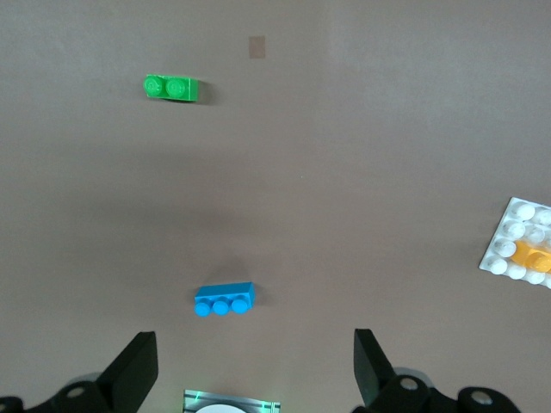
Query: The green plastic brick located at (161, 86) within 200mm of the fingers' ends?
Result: no
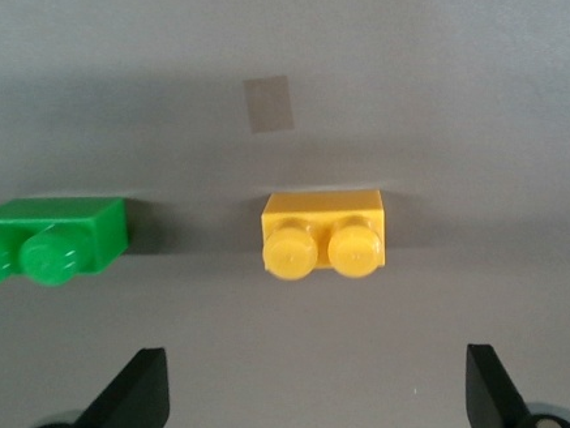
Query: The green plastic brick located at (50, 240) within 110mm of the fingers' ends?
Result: no
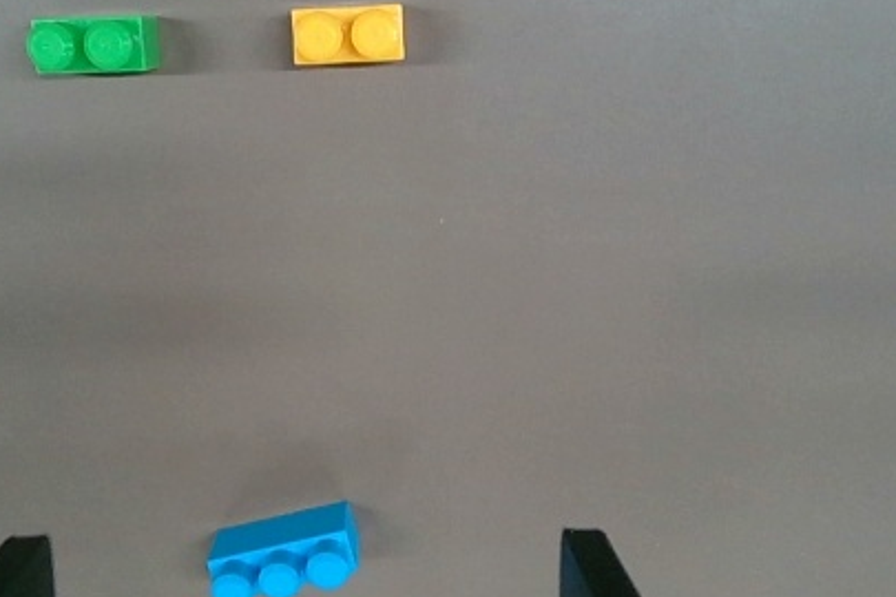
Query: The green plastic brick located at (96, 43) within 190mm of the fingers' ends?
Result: no
